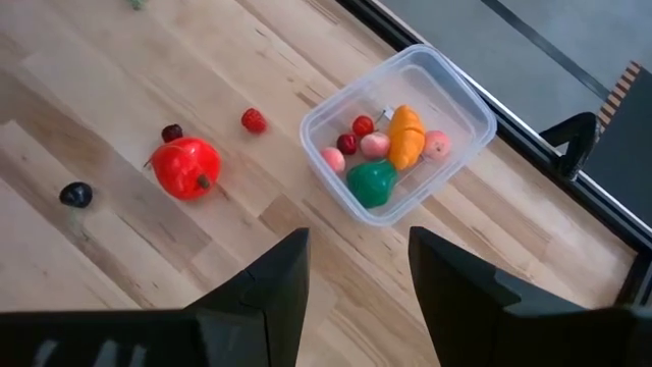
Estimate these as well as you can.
In this image, how far are the gripper's fingertips from the dark blue berry located at column 75, row 194? Answer: Close to 31.6 centimetres.
In this image, how far are the gripper's fingertips from the dark red berry located at column 171, row 133? Answer: Close to 29.3 centimetres.
In this image, how far are the gripper's fingertips from the red tomato? Answer: Close to 23.7 centimetres.
In this image, how far are the gripper's fingertips from the small red berry located at column 255, row 121? Answer: Close to 27.3 centimetres.
